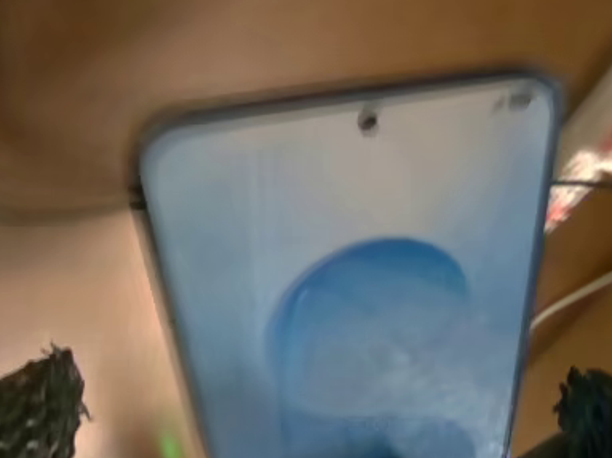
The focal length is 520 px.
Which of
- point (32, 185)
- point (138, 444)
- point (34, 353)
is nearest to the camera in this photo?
point (32, 185)

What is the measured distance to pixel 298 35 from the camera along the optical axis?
0.239 m

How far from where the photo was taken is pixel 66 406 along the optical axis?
9.5 centimetres

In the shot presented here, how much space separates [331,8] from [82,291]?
196 millimetres

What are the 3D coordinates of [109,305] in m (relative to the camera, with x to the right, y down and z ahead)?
(-0.111, 0.043, 0.304)

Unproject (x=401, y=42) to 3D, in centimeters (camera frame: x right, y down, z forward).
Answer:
(5.1, -9.9, 26.8)

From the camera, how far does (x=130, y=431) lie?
404 millimetres

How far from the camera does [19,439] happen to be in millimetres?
82

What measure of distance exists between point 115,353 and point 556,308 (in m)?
0.565

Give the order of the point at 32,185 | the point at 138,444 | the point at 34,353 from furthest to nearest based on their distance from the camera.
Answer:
the point at 138,444, the point at 34,353, the point at 32,185

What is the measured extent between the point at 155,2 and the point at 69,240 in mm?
125

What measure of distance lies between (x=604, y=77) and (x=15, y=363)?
1.430ft

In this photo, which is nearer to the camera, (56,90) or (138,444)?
(56,90)

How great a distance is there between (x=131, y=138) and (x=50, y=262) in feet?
0.264

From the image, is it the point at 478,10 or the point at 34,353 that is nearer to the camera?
the point at 478,10

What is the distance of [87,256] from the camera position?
0.273m

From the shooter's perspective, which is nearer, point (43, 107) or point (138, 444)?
point (43, 107)

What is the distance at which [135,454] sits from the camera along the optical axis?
430mm

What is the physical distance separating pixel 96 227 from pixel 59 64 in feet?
0.287

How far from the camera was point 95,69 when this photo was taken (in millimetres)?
211

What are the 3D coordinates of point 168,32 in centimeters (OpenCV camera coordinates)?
(-5.6, -8.1, 21.3)

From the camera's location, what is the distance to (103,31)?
0.202m

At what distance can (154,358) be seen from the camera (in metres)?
0.356
